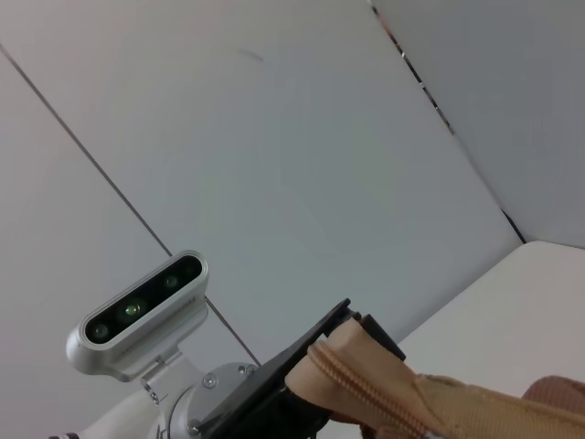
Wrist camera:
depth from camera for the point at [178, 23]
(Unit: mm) 678 millimetres
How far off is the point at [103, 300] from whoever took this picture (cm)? 68.6 centimetres
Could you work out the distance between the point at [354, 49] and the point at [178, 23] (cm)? 22.6 centimetres
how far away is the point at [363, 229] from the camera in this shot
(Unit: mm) 758 millimetres
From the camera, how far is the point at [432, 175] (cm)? 77.5 centimetres
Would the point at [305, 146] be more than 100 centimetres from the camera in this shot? no
